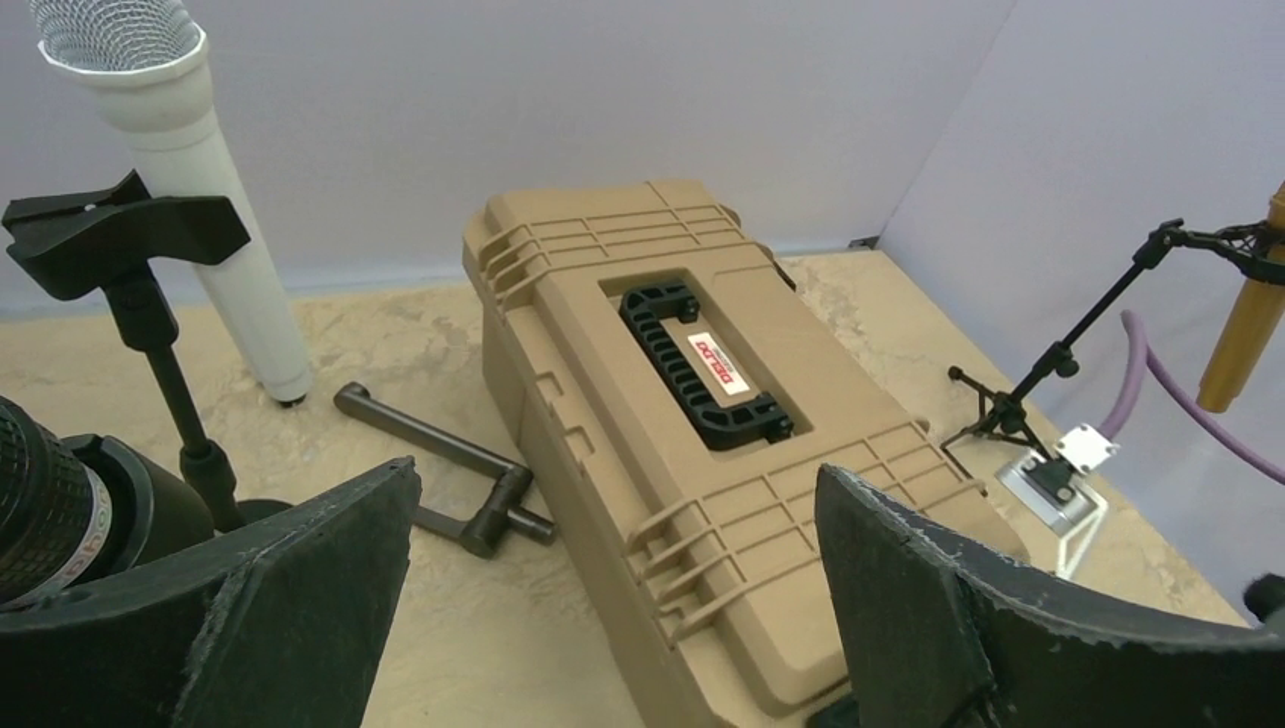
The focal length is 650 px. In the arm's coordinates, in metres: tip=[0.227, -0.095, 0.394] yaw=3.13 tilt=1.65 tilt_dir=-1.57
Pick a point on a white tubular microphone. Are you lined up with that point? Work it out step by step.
White tubular microphone: pixel (126, 46)
Where the gripper would land if lowered straight down: below the picture
Gap right in the picture ≈ -0.178 m
Gap up in the picture ≈ 0.146 m
Picture right, in the arm's axes = (cos(yaw), sin(yaw)) = (cos(3.13), sin(3.13)) = (-1.000, 0.012)
Picture up, in the arm's axes = (-sin(yaw), cos(yaw)) = (-0.012, -1.000)
Move = gap right × picture right + gap up × picture up = -0.178 × (-1.000, 0.012) + 0.146 × (-0.012, -1.000) = (0.176, -0.148) m
New position = tip + move = (0.227, -0.095) + (0.176, -0.148) = (0.403, -0.243) m
Distance to move = √(0.176² + (-0.148)²) = 0.230 m
Lined up (within 0.02 m)? 0.230 ≥ 0.02, so no
